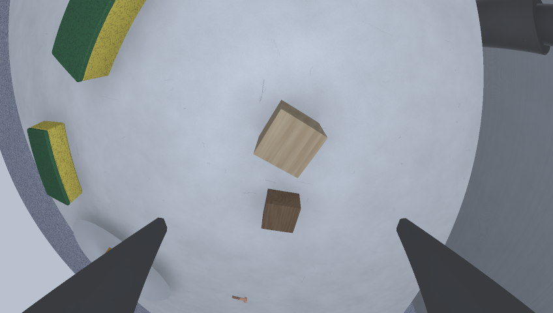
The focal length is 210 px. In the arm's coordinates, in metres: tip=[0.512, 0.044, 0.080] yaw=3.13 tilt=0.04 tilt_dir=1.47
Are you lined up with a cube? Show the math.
Cube: at (289, 139)
Going straight down, the gripper lands at: (282, 167)
Error right in the picture ≈ 0.005 m
Error up in the picture ≈ 0.019 m
Picture right, in the arm's axes = (cos(yaw), sin(yaw)) = (cos(3.13), sin(3.13)) = (-1.000, 0.012)
Picture up, in the arm's axes = (-sin(yaw), cos(yaw)) = (-0.012, -1.000)
Move = error right × picture right + error up × picture up = 0.005 × (-1.000, 0.012) + 0.019 × (-0.012, -1.000) = (-0.005, -0.019) m
Goal = tip + move = (0.512, 0.044) + (-0.005, -0.019) = (0.507, 0.025) m
Length of the move = √((-0.005)² + (-0.019)²) = 0.01965 m
Lined up (within 0.02 m)? 0.01965 < 0.02, so yes
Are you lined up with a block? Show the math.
Block: at (281, 210)
Going straight down, the gripper lands at: (282, 167)
Error right in the picture ≈ -0.001 m
Error up in the picture ≈ -0.048 m
Picture right, in the arm's axes = (cos(yaw), sin(yaw)) = (cos(3.13), sin(3.13)) = (-1.000, 0.012)
Picture up, in the arm's axes = (-sin(yaw), cos(yaw)) = (-0.012, -1.000)
Move = error right × picture right + error up × picture up = -0.001 × (-1.000, 0.012) + (-0.048) × (-0.012, -1.000) = (0.002, 0.048) m
Goal = tip + move = (0.512, 0.044) + (0.002, 0.048) = (0.514, 0.092) m
Length of the move = √(0.002² + 0.048²) = 0.048 m
Lined up (within 0.02 m)? 0.048 ≥ 0.02, so no
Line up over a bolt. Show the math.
Bolt: at (240, 298)
Going straight down, the gripper lands at: (282, 167)
Error right in the picture ≈ -0.066 m
Error up in the picture ≈ -0.254 m
Picture right, in the arm's axes = (cos(yaw), sin(yaw)) = (cos(3.13), sin(3.13)) = (-1.000, 0.012)
Picture up, in the arm's axes = (-sin(yaw), cos(yaw)) = (-0.012, -1.000)
Move = error right × picture right + error up × picture up = -0.066 × (-1.000, 0.012) + (-0.254) × (-0.012, -1.000) = (0.069, 0.253) m
Goal = tip + move = (0.512, 0.044) + (0.069, 0.253) = (0.581, 0.297) m
Length of the move = √(0.069² + 0.253²) = 0.262 m
Lined up already (within 0.02 m)? 0.262 ≥ 0.02, so no
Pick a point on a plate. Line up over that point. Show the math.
Plate: at (100, 244)
Going straight down, the gripper lands at: (282, 167)
Error right in the picture ≈ -0.321 m
Error up in the picture ≈ -0.180 m
Picture right, in the arm's axes = (cos(yaw), sin(yaw)) = (cos(3.13), sin(3.13)) = (-1.000, 0.012)
Picture up, in the arm's axes = (-sin(yaw), cos(yaw)) = (-0.012, -1.000)
Move = error right × picture right + error up × picture up = -0.321 × (-1.000, 0.012) + (-0.180) × (-0.012, -1.000) = (0.323, 0.176) m
Goal = tip + move = (0.512, 0.044) + (0.323, 0.176) = (0.835, 0.220) m
Length of the move = √(0.323² + 0.176²) = 0.368 m
Lined up already (within 0.02 m)? 0.368 ≥ 0.02, so no
